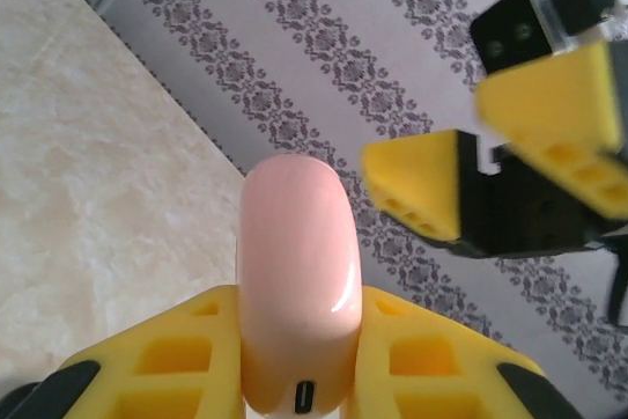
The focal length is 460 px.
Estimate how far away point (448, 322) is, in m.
0.073
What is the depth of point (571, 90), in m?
0.133
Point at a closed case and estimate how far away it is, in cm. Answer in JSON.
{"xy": [298, 258], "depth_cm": 7.0}
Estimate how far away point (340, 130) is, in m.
0.671
